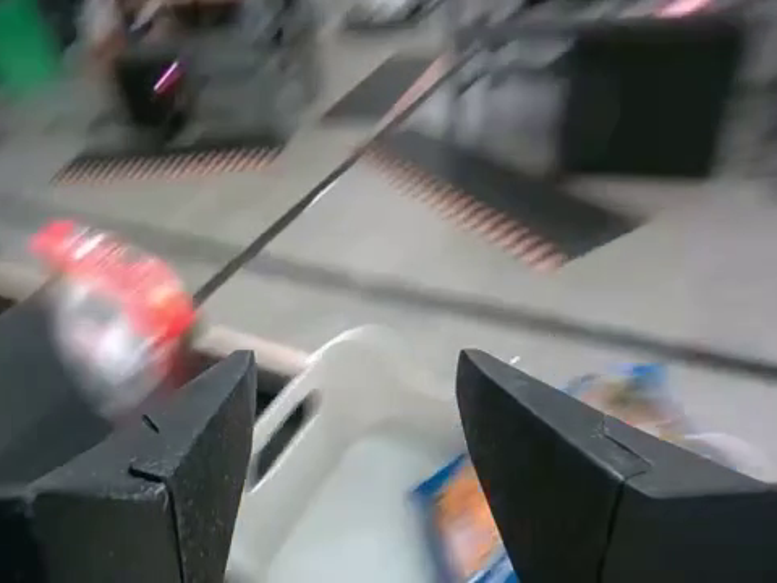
Input: Move the end effector until it points at the blue-and-yellow packet at (x=462, y=519) — how far in each direction, sideways and vertical? A rough figure will do.
Output: 6 cm right / 14 cm down.
Input: If the end effector travels 8 cm straight along where it's pointed, does it stop short of the blue-and-yellow packet at (x=462, y=519)?
Output: Yes.
